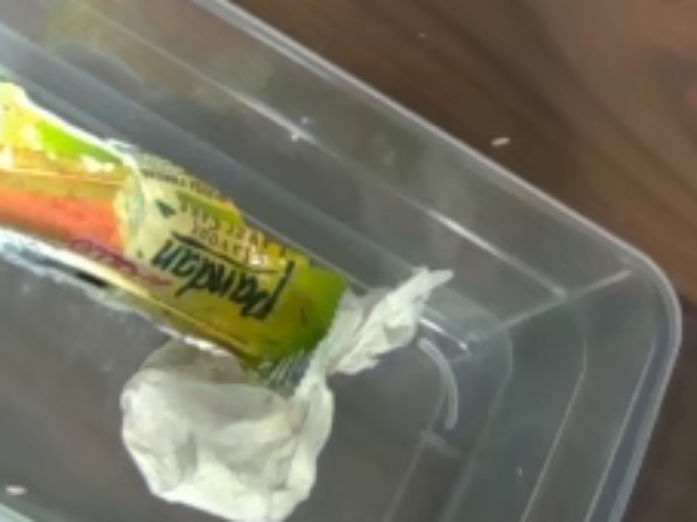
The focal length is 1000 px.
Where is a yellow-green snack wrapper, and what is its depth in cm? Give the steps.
Location: (84, 210)
Edge pixels: (98, 281), (157, 156)
Apparent size = sqrt((157 - 98)^2 + (281 - 156)^2) = 138 px
Real size ≈ 4.3 cm
Depth = focal length * real size / apparent size = 1000 * 4.3 / 138 = 31.2 cm
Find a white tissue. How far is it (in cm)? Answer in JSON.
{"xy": [222, 434], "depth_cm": 28.4}
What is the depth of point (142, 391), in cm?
28.0
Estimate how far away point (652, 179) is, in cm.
39.0
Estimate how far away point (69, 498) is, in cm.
29.8
